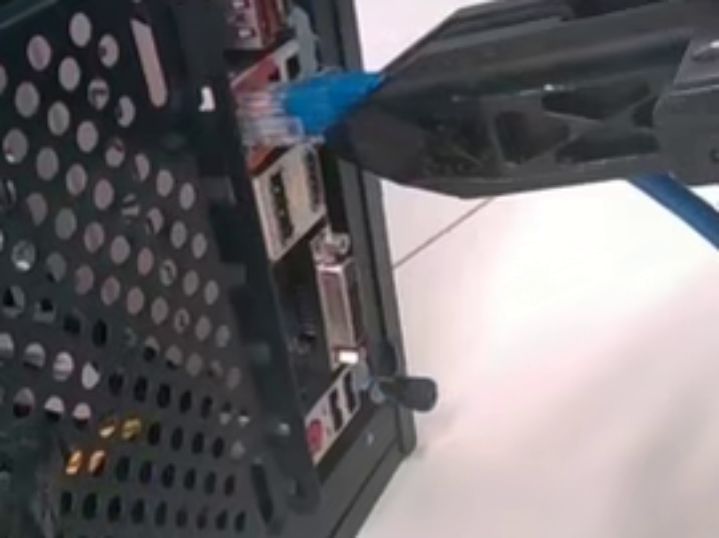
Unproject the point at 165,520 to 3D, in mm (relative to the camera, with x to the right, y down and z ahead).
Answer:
(-37, 48, 196)

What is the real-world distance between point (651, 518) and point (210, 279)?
0.137 m

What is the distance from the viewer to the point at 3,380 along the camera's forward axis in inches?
6.05

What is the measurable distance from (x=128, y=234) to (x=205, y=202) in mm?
24

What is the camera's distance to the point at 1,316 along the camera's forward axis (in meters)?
0.152

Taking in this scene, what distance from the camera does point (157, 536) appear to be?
0.194 meters

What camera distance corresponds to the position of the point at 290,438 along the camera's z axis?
234mm

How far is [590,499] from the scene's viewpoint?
276 mm

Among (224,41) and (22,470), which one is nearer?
(22,470)

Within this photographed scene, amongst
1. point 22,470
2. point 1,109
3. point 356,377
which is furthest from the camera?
point 356,377

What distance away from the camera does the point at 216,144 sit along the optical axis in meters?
0.198

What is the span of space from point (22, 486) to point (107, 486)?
91 millimetres

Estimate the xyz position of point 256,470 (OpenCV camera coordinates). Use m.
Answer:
(-0.023, 0.045, 0.227)

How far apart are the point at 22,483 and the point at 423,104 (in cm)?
11.1

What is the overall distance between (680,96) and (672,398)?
0.190 metres

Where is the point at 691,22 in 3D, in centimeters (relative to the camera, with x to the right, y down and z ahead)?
(4.6, -3.4, 14.8)

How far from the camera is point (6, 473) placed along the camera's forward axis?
0.291 ft

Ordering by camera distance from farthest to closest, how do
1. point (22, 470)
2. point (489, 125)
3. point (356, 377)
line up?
1. point (356, 377)
2. point (489, 125)
3. point (22, 470)

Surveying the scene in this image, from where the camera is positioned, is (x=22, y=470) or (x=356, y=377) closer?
(x=22, y=470)

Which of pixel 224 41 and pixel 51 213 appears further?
pixel 224 41

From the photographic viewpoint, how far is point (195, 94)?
19.3 cm

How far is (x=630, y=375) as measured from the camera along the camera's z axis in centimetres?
31.8

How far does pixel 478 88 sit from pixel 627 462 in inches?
5.86
